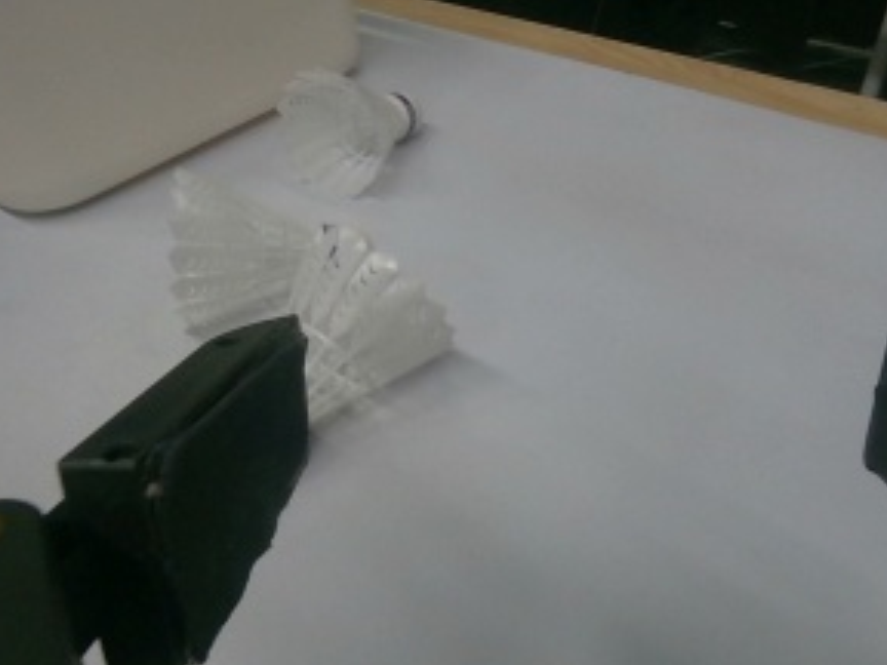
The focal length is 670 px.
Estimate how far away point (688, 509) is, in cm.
21.0
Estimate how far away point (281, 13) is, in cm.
38.8
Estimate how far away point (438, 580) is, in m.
0.195
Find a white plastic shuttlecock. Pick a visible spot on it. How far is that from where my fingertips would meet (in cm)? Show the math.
Where the fingertips would meet: at (572, 355), depth ~ 11.2 cm
White plastic shuttlecock: at (263, 266), depth ~ 26.4 cm
Ahead = object depth - fingertip depth = 26.4 - 11.2 = 15.2 cm
Right of the fingertips ~ -11.0 cm
Down from the fingertips ~ -2.6 cm
Total distance = sqrt(ahead**2 + right**2 + down**2) = sqrt(15.2**2 + (-11.0)**2 + (-2.6)**2) = 18.9 cm
